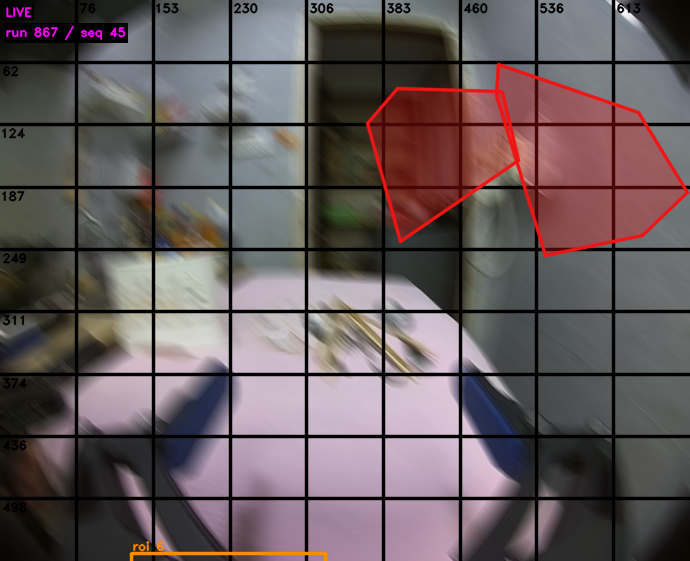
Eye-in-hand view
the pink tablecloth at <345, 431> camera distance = 0.182 m
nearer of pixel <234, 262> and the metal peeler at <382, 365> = the metal peeler at <382, 365>
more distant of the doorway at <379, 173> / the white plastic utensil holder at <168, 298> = the doorway
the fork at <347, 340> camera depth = 0.349 m
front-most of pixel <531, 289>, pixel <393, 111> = pixel <531, 289>
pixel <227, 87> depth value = 0.755 m
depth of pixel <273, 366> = 0.281 m
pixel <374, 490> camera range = 0.127 m
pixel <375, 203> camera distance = 2.221 m
